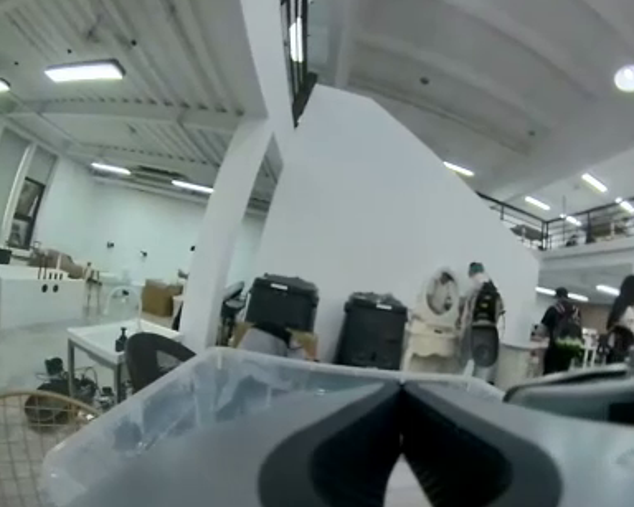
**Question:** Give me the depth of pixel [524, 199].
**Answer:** about 6.816 metres

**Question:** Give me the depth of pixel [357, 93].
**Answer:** about 6.163 metres

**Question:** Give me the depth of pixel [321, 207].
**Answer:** about 2.999 metres

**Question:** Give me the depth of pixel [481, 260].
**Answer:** about 2.960 metres

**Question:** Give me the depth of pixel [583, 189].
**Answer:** about 4.865 metres

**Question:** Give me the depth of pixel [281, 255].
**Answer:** about 2.926 metres

